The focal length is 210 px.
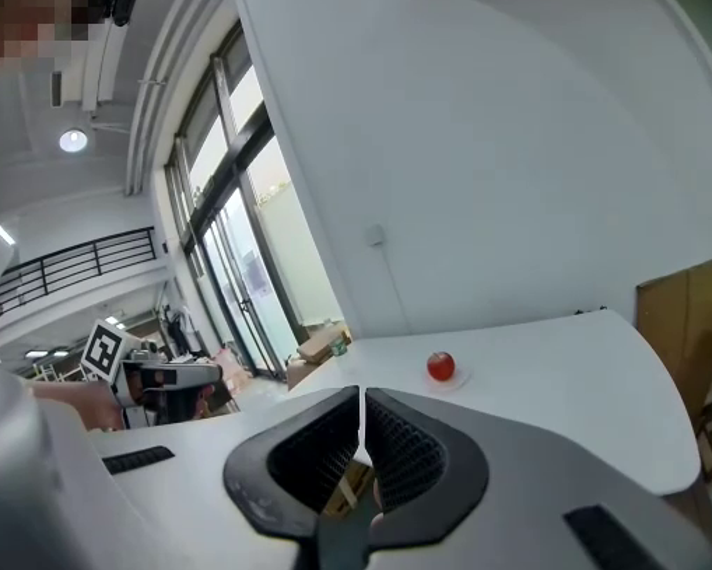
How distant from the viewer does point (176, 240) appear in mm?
2910

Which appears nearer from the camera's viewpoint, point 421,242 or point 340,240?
point 421,242

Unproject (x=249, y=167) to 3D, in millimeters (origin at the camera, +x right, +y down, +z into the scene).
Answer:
(-1002, -1093, 1713)

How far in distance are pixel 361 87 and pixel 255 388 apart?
10.124ft

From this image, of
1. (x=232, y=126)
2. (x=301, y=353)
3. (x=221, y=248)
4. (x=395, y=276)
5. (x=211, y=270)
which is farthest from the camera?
(x=211, y=270)

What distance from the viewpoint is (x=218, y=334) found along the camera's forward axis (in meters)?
3.05

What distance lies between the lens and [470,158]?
64.6 centimetres

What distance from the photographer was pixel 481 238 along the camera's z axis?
71.4cm

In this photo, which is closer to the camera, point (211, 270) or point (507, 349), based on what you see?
point (507, 349)

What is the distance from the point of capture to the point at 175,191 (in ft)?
9.09

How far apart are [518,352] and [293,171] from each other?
1.27 metres

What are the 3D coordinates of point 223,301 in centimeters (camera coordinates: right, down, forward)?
(-176.5, 23.0, 256.3)

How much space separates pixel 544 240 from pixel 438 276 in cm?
43.3

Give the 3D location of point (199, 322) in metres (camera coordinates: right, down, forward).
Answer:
(-2.464, 0.604, 2.896)

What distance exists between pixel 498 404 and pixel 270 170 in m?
2.00

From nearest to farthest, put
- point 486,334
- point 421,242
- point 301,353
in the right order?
1. point 486,334
2. point 421,242
3. point 301,353

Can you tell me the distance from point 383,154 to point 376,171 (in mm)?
77

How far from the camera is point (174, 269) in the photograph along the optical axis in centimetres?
280.8

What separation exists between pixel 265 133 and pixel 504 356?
2069mm

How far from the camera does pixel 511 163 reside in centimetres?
57.7

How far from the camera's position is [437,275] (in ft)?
2.78

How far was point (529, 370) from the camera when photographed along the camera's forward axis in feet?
1.37

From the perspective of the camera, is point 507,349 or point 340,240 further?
point 340,240
